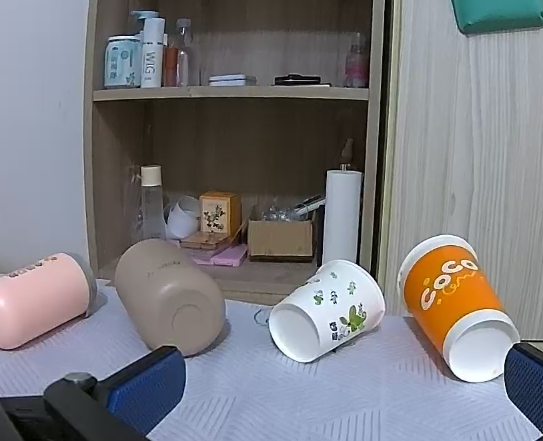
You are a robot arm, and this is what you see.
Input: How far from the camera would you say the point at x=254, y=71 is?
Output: 994 mm.
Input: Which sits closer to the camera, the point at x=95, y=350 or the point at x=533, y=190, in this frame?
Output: The point at x=95, y=350.
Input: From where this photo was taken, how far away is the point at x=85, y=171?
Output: 814 mm.
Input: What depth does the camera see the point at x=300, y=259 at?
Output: 897 mm.
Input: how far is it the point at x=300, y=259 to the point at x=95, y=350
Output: 548 mm.
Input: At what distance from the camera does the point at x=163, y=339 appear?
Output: 368 mm.
